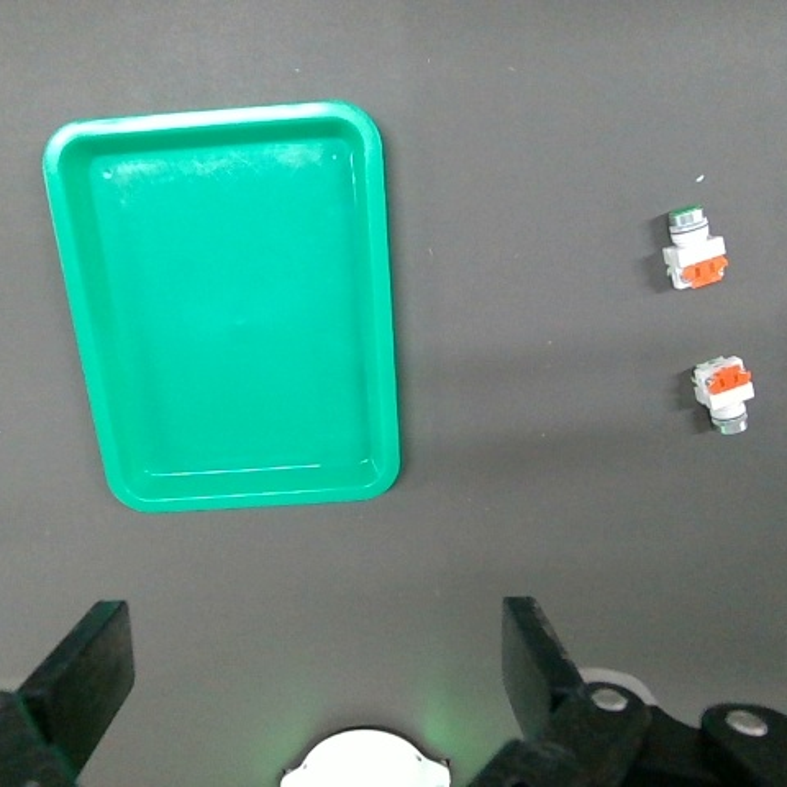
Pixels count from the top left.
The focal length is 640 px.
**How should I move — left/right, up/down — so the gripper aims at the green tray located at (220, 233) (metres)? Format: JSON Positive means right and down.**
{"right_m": -0.106, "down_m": -0.169}

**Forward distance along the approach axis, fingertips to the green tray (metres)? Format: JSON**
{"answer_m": 0.383}

